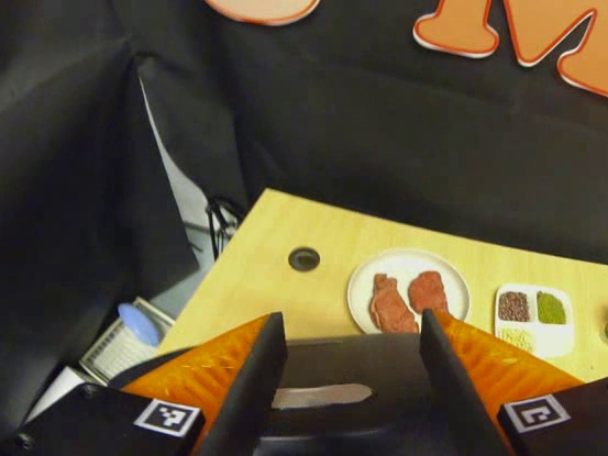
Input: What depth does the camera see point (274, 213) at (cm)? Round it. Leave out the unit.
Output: 72
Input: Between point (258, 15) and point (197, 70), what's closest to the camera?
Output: point (258, 15)
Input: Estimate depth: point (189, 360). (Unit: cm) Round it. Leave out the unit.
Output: 12
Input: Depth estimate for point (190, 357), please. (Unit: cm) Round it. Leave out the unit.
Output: 12
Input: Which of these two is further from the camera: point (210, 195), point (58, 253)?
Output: point (210, 195)
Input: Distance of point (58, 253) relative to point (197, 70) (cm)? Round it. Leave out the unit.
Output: 64
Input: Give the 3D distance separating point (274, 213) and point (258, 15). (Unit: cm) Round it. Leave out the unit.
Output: 44
